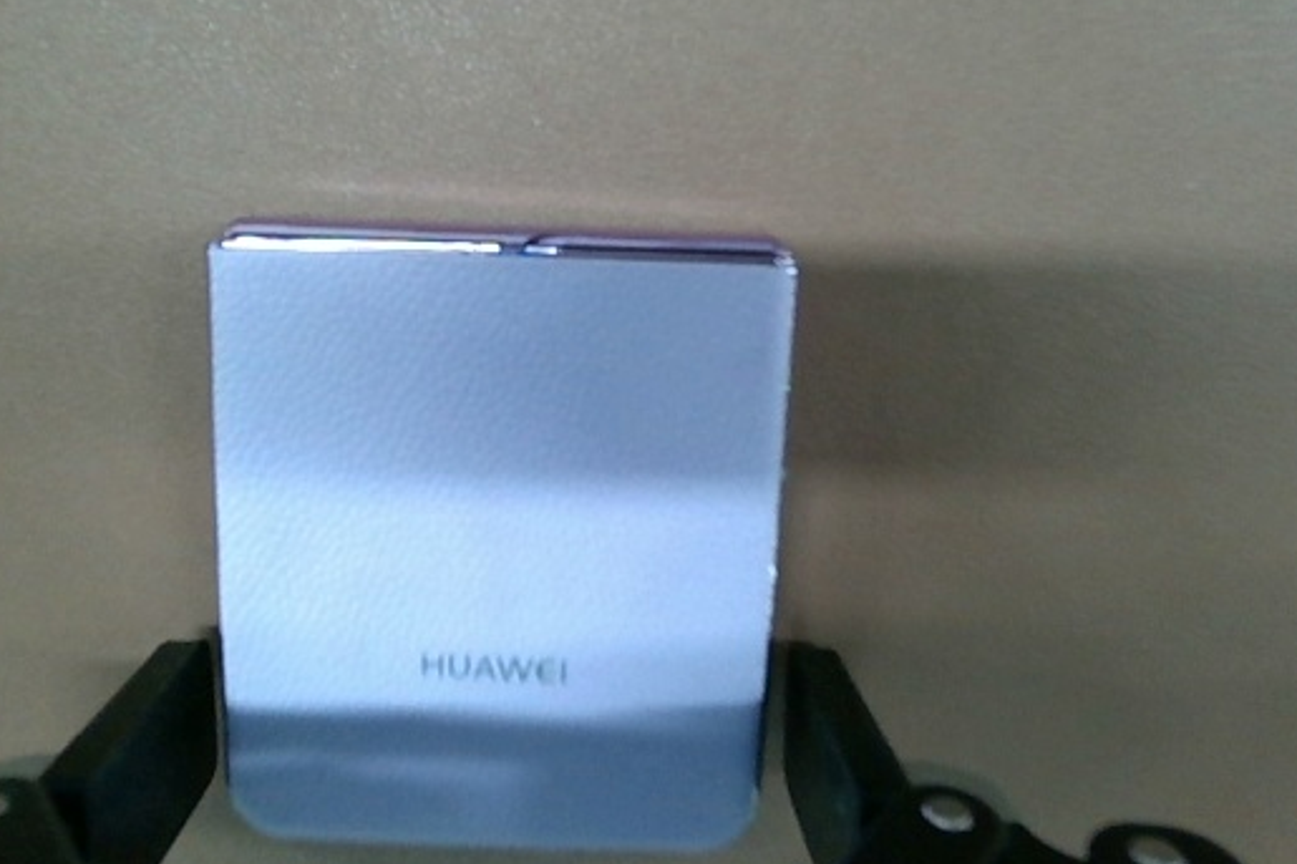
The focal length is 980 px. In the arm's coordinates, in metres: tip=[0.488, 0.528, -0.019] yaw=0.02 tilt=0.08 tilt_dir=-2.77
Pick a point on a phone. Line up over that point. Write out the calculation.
Phone: at (499, 542)
Where the gripper would land: (511, 671)
Offset right in the picture ≈ 0.003 m
Offset up in the picture ≈ 0.034 m
Picture right, in the arm's axes = (cos(yaw), sin(yaw)) = (cos(0.02), sin(0.02)) = (1.000, 0.020)
Picture up, in the arm's axes = (-sin(yaw), cos(yaw)) = (-0.020, 1.000)
Move = offset right · picture right + offset up · picture up = 0.003 · (1.000, 0.020) + 0.034 · (-0.020, 1.000) = (0.002, 0.034) m
New position = tip + move = (0.488, 0.528) + (0.002, 0.034) = (0.490, 0.562) m
Length of the move = √(0.002² + 0.034²) = 0.034 m
Lined up before the move (within 0.02 m)? 0.034 ≥ 0.02, so no
